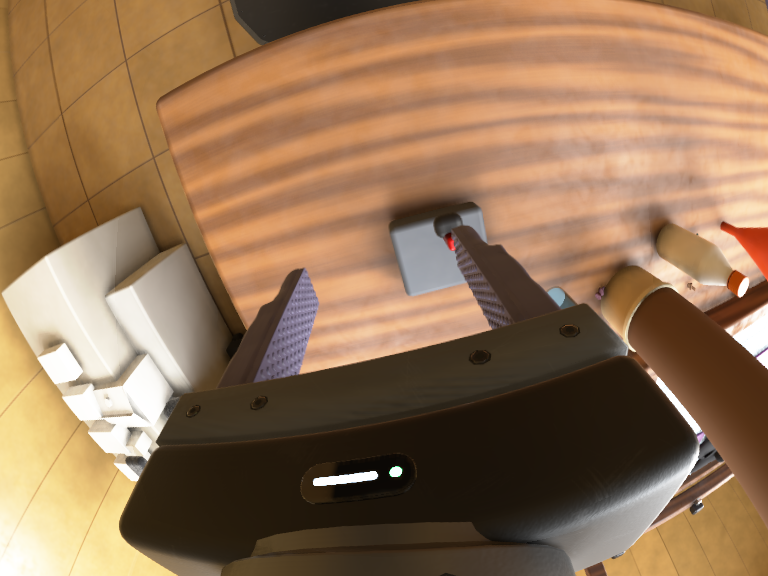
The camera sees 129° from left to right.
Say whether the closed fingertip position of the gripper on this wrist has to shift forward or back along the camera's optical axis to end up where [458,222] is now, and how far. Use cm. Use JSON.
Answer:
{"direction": "forward", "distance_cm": 12.1}

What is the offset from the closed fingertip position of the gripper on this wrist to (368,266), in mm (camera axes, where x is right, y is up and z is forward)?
(-21, 19, 292)

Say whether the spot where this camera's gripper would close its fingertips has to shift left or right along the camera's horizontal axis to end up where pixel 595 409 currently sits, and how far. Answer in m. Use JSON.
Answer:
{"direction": "right", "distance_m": 0.035}

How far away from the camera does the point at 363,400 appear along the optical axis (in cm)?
6.6

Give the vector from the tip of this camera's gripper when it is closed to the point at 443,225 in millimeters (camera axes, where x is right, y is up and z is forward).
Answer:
(56, 46, 122)

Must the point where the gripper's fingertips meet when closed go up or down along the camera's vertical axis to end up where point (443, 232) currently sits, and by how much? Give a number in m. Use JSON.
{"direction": "up", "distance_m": 0.040}

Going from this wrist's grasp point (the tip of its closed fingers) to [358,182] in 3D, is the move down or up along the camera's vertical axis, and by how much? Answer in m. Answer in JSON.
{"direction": "up", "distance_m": 0.124}

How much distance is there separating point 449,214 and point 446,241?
0.03 m

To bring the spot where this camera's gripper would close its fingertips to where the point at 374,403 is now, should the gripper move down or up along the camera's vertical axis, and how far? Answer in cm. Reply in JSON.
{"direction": "down", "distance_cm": 3.4}

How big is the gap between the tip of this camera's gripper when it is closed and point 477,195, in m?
0.30

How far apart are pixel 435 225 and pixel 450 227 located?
0.01 metres

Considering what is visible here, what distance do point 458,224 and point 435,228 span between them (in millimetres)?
22

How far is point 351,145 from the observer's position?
0.40 meters

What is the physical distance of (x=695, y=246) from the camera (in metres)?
0.38

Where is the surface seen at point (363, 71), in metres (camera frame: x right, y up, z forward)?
(-0.025, 0.265, 0.360)

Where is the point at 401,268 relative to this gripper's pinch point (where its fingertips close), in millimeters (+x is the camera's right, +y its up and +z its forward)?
(23, 13, 249)

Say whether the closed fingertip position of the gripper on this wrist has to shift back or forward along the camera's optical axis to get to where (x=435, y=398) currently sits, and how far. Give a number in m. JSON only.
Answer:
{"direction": "back", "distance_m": 0.124}

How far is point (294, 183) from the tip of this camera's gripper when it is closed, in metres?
0.29

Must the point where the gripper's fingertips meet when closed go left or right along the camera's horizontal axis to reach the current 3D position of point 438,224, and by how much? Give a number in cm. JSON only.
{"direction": "right", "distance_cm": 5.1}

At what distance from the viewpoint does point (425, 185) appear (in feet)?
1.41
